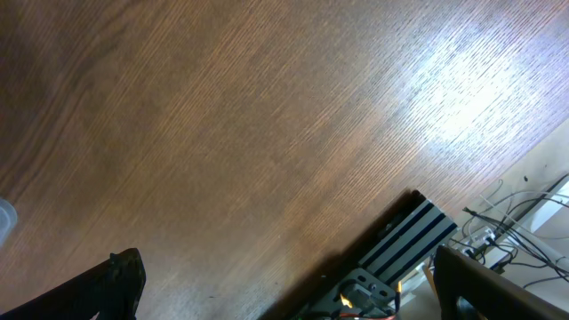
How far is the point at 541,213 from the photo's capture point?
4.170ft

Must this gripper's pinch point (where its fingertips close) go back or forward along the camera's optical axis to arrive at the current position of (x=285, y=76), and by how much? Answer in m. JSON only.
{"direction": "forward", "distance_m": 0.173}

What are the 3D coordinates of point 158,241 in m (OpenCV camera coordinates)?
(-0.139, 0.093, 0.324)

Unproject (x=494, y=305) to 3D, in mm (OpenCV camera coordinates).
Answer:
(50, 35, 68)

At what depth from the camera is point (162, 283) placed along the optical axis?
13.58 inches

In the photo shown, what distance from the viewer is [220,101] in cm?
27.3

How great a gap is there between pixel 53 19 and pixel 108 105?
8.0 cm

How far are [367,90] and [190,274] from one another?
28.6 cm

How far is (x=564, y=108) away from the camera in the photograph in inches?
11.48

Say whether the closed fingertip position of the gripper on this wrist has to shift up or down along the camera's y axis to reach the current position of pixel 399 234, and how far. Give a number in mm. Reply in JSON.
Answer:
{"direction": "down", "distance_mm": 49}

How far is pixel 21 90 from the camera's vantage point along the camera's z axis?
0.263 meters

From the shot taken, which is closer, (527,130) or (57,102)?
(57,102)

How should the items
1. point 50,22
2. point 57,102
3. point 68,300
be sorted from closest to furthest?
point 68,300 < point 50,22 < point 57,102

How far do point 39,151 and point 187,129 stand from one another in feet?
0.490

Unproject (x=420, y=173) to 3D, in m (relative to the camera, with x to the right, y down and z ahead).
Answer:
(0.149, 0.016, 0.310)

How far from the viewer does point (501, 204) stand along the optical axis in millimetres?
1284

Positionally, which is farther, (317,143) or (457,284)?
(317,143)

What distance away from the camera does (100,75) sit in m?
0.261

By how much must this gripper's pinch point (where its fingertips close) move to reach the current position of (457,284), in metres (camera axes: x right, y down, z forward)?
(0.050, 0.001, -0.013)

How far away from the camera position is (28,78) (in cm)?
25.9

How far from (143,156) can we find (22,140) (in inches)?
4.55

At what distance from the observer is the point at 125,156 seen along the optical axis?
0.288 meters

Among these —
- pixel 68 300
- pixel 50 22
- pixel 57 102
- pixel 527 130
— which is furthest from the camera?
pixel 527 130

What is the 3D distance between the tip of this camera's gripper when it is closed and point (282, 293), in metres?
0.297

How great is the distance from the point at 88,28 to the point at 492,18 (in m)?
0.358

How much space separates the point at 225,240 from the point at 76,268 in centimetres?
17.8

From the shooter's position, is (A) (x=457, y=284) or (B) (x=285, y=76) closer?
(A) (x=457, y=284)
